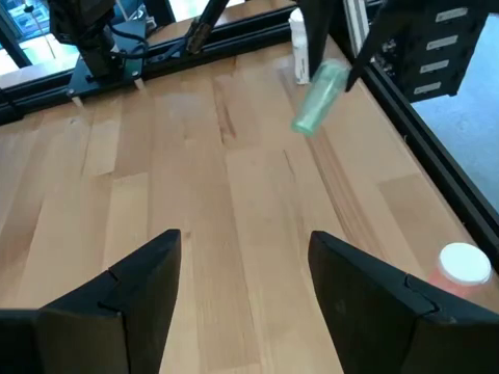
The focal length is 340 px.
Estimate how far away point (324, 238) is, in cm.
9.5
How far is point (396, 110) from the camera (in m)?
0.38
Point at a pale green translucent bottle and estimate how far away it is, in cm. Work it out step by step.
Position in the image: (330, 79)
Edge pixels: (305, 134), (338, 62)
Apparent size = √((338 − 305)² + (134 − 62)²) = 79 px
Physical size ≈ 6.3 cm
Distance from the camera = focal length × physical size / apparent size = 340 × 6.3 / 79 = 27.1 cm
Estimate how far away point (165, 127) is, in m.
0.46
